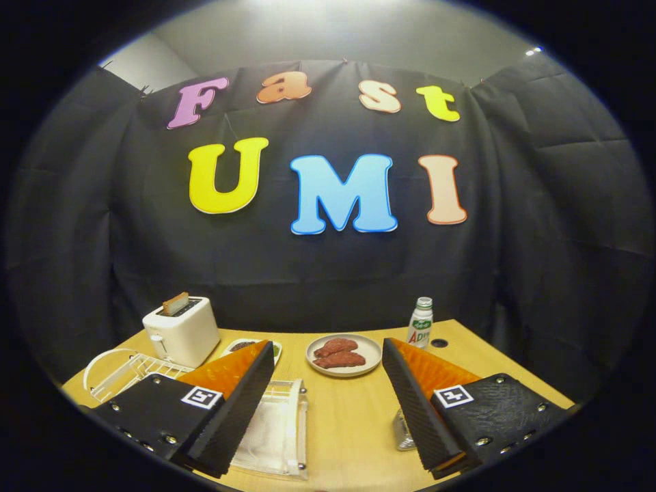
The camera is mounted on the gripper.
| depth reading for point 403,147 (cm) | 71.1 |
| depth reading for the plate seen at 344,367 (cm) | 45.2 |
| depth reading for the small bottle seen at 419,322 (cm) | 44.5 |
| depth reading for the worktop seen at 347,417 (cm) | 28.3 |
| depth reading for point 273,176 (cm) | 69.7 |
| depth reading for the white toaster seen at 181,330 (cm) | 39.0 |
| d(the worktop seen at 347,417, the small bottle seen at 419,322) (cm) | 28.2 |
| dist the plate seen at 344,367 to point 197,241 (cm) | 64.6 |
